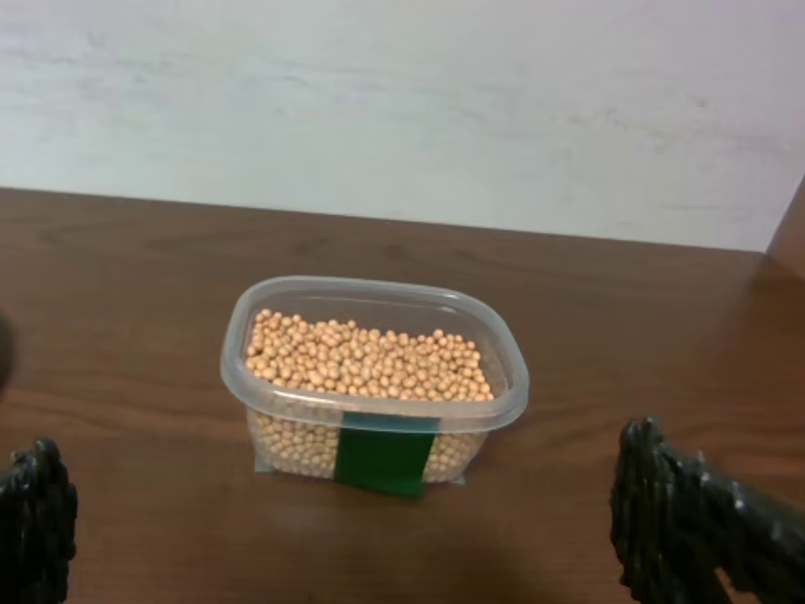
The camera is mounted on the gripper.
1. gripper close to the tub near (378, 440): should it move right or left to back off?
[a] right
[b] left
b
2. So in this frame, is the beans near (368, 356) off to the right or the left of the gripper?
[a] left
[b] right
b
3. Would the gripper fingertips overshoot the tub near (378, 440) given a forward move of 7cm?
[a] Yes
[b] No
b
